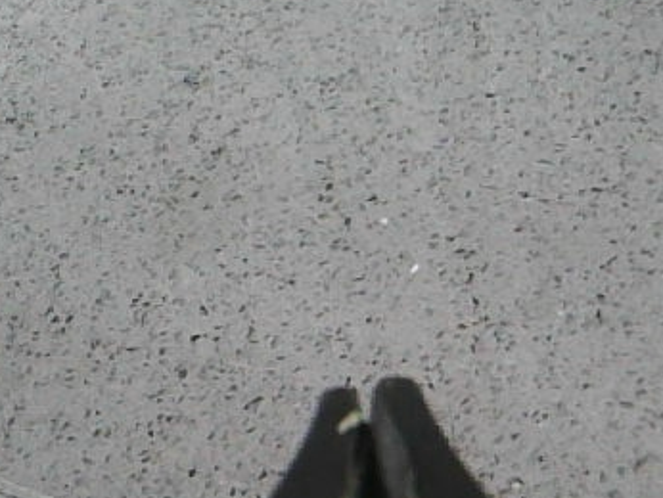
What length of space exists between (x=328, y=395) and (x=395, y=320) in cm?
15.2

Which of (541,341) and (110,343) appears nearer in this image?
(541,341)

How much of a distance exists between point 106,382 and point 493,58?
0.159m

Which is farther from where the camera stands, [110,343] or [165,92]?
[165,92]

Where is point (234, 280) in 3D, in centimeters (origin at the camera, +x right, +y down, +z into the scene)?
(-2.8, 0.9, 27.8)

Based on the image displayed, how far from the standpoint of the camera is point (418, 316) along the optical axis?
0.260 m

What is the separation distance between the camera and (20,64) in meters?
0.349

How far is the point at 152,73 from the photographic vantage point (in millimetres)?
334

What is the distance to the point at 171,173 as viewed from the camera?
0.306m

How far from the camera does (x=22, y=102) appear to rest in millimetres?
338

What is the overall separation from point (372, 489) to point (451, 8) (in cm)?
26.0

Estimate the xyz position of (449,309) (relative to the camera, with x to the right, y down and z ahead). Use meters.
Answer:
(0.032, 0.017, 0.260)

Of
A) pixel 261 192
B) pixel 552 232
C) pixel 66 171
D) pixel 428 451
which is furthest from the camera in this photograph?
pixel 66 171

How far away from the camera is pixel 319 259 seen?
277 millimetres

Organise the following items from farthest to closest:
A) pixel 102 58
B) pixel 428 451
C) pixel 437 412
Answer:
pixel 102 58
pixel 437 412
pixel 428 451

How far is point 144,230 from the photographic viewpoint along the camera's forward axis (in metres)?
0.295

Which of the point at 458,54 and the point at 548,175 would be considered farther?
the point at 458,54

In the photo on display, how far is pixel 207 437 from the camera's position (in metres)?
0.252

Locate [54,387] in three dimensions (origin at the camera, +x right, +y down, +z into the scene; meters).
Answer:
(-0.077, 0.038, 0.269)

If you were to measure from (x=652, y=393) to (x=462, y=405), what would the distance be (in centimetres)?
4.7

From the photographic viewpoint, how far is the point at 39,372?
0.273 m

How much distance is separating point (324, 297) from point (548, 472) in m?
0.078

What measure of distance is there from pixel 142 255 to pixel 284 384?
0.065 metres
